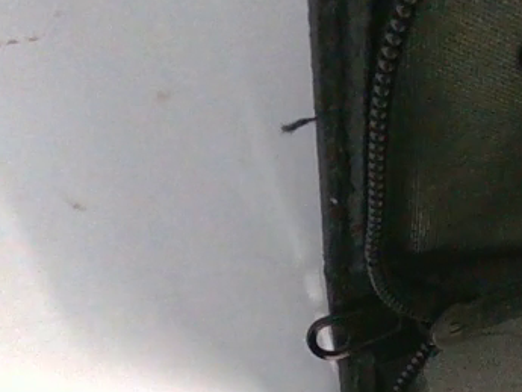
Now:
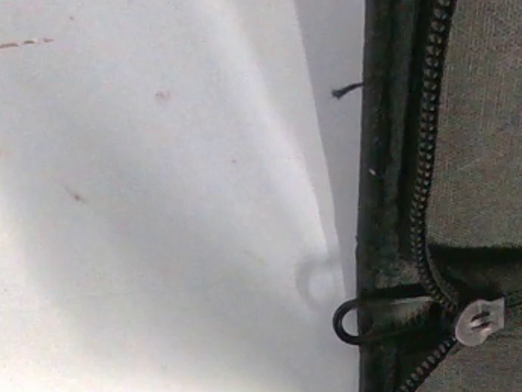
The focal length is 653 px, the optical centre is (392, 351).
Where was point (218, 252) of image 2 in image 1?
[226, 254]
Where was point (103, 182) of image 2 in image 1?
[102, 189]
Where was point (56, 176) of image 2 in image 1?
[52, 185]
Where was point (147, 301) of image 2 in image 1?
[154, 308]
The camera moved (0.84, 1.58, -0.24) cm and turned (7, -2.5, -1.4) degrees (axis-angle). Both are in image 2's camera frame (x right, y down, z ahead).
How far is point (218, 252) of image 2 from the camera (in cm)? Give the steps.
Same point in image 1: (226, 254)
Lens distortion: small
Corrected for the turn = (226, 254) rotated by (-7, 2.5, 1.4) degrees = (259, 331)
Shift in y = 331 - 252 = 79 px
Pixels from centre = 331 - 351 = -20 px
Depth = (focal length * move down - pixels from centre * move ahead) / shift = (653 * 1.58 - (-20) * (-0.24)) / 79 = (1031.74 - 4.8) / 79 = 1026.94 / 79 = 13.0 cm
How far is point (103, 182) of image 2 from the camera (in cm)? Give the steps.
Same point in image 1: (102, 189)
Lens distortion: small
Corrected for the turn = (102, 189) rotated by (-7, 2.5, 1.4) degrees = (144, 267)
Shift in y = 267 - 182 = 85 px
Pixels from centre = 267 - 351 = -84 px
Depth = (focal length * move down - pixels from centre * move ahead) / shift = (653 * 1.58 - (-84) * (-0.24)) / 85 = (1031.74 - 20.16) / 85 = 1011.58 / 85 = 11.9 cm
